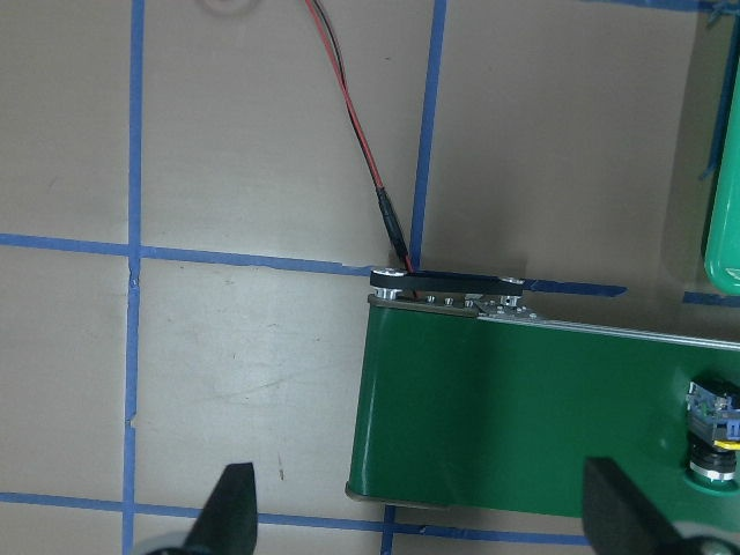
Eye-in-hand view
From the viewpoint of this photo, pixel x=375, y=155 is 446 mm away.
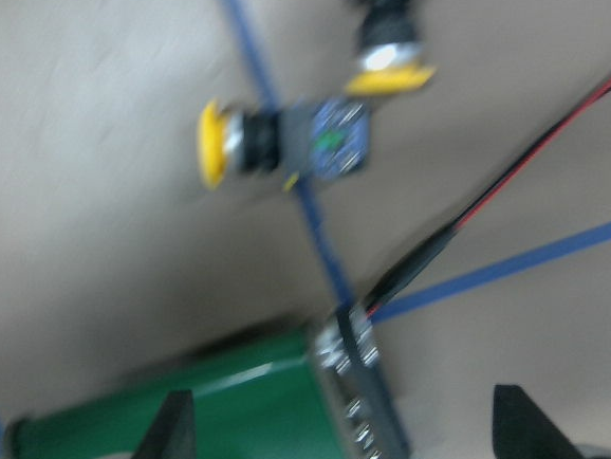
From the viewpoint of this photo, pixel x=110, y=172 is 266 mm away.
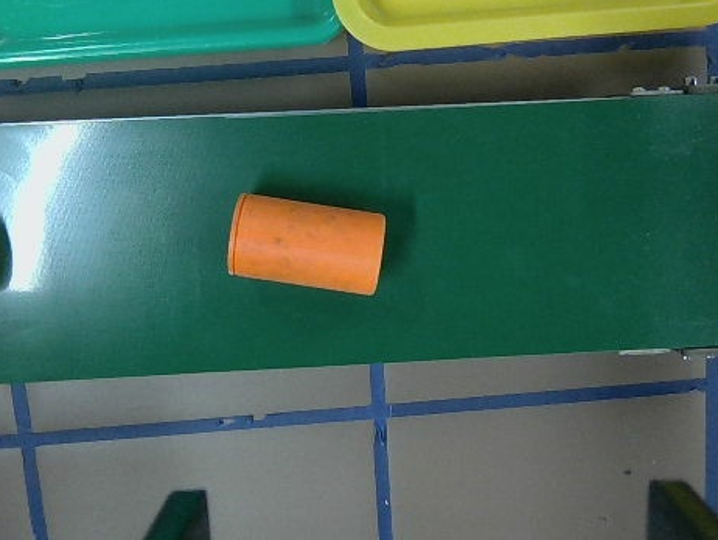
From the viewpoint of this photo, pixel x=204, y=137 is 405 mm away.
